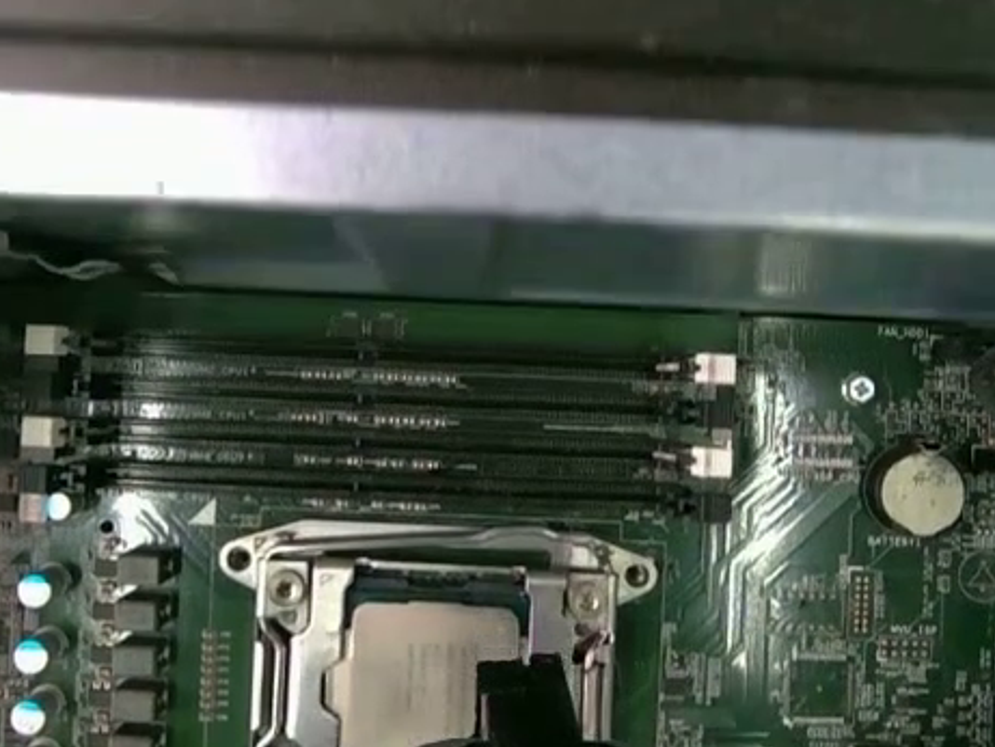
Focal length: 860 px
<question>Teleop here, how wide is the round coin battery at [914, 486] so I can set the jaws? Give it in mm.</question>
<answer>I'd say 24 mm.</answer>
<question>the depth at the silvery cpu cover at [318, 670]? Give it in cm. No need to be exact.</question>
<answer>The camera is 20 cm from the silvery cpu cover at [318, 670].</answer>
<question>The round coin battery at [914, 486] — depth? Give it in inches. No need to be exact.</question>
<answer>That's 8 in.</answer>
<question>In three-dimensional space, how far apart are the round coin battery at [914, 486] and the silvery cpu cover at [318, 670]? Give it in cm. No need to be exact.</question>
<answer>They're about 14 cm apart.</answer>
